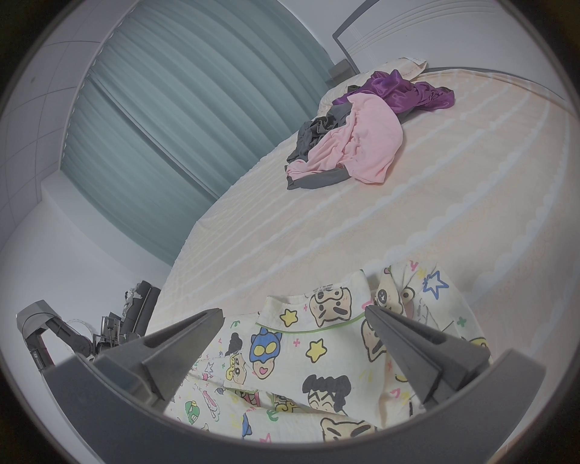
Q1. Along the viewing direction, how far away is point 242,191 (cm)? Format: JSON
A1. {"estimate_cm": 82.6}

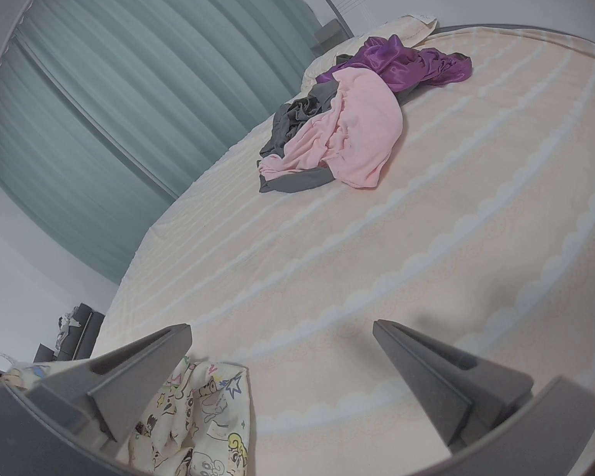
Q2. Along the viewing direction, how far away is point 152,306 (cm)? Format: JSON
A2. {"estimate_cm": 42.0}

